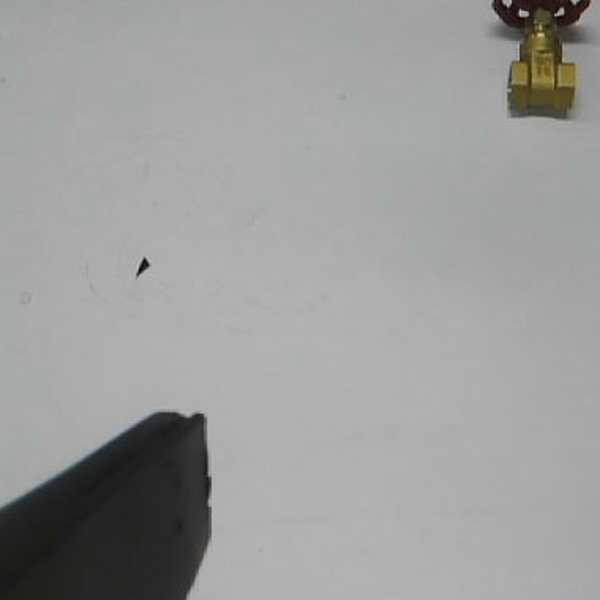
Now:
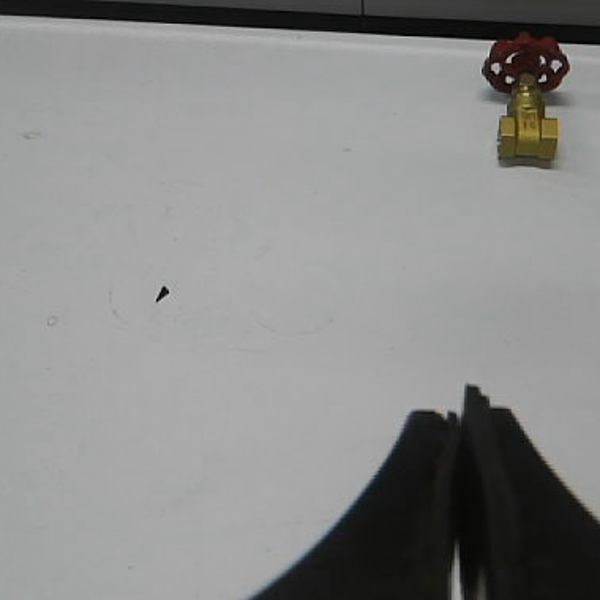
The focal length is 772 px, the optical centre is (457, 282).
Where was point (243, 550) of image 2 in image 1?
[234, 555]
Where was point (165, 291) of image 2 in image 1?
[145, 264]
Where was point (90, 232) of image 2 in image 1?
[64, 196]
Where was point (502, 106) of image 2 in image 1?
[514, 45]
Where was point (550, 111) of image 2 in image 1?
[567, 51]
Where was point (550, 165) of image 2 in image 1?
[566, 115]
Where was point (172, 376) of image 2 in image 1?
[156, 361]
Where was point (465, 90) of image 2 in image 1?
[473, 24]
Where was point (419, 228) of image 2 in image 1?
[421, 189]
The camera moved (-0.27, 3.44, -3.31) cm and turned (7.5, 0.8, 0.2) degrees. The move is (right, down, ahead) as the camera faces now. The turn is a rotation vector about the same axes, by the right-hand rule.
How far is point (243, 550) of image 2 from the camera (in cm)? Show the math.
Match in image 1: (234, 555)
Lens distortion: small
With the camera's turn undone = (234, 555) rotated by (-7.5, -0.8, -0.2) degrees = (210, 677)
Disparity in y = 677 − 550 = 127 px
Pixels from centre = 677 − 282 = 395 px
Depth = (focal length × move down − pixels from centre × move ahead) / disparity = (772 × 3.44 − 395 × (-3.31)) / 127 = (2655.68 − (-1307.45)) / 127 = 3963.13 / 127 = 31.2 cm
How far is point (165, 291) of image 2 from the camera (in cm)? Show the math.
Match in image 1: (145, 264)
Lens distortion: small
With the camera's turn undone = (145, 264) rotated by (-7.5, -0.8, -0.2) degrees = (131, 367)
Disparity in y = 367 − 291 = 76 px
Pixels from centre = 367 − 282 = 85 px
Depth = (focal length × move down − pixels from centre × move ahead) / disparity = (772 × 3.44 − 85 × (-3.31)) / 76 = (2655.68 − (-281.35)) / 76 = 2937.03 / 76 = 38.6 cm
